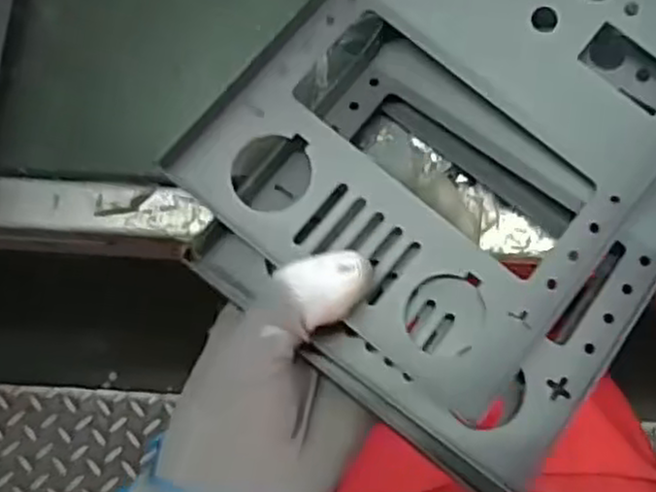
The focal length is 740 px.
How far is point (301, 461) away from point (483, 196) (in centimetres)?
13.0

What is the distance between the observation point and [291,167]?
1.024 feet

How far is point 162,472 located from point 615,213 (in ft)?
0.623

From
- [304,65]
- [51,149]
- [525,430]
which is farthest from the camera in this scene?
[51,149]

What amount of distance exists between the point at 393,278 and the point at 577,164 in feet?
0.283

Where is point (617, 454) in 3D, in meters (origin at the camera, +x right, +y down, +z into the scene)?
(0.183, 0.132, 0.459)

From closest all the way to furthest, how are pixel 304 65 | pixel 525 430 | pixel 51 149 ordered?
pixel 525 430, pixel 304 65, pixel 51 149

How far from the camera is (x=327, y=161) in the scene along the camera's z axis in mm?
292

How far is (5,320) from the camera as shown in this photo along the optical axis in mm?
1286

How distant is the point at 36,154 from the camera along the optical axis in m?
0.353

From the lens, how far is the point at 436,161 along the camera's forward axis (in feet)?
1.063

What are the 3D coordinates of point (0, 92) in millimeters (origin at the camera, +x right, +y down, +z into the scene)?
(-147, -72, 365)

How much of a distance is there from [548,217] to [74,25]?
0.234 meters

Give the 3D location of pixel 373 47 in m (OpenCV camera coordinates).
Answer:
(0.020, -0.087, 0.318)

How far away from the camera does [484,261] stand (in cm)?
28.0

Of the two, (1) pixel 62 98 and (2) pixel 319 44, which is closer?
(2) pixel 319 44

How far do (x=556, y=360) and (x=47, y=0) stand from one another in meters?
0.280

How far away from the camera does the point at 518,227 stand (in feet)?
1.041

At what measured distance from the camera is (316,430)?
288mm

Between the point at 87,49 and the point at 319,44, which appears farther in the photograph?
the point at 87,49

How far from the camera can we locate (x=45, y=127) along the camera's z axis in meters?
0.356

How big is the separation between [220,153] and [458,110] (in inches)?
3.89

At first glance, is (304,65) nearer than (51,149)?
Yes
